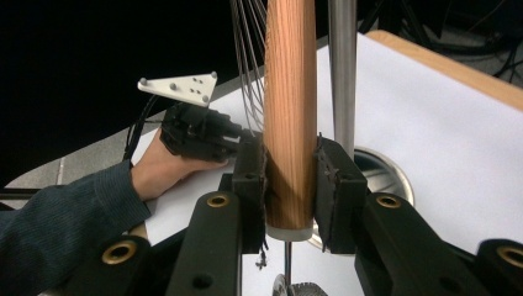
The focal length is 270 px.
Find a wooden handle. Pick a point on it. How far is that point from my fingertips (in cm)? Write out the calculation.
Where the fingertips would meet: at (282, 163), depth ~ 11.2 cm
Wooden handle: at (289, 104), depth ~ 9.3 cm
Ahead = object depth - fingertip depth = 9.3 - 11.2 = -1.9 cm
Right of the fingertips ~ 0.1 cm
Down from the fingertips ~ -2.2 cm
Straight-line distance = sqrt(ahead**2 + right**2 + down**2) = sqrt((-1.9)**2 + 0.1**2 + (-2.2)**2) = 2.9 cm
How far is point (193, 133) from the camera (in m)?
0.319
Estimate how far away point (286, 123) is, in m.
0.093
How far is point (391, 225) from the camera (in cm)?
6.2
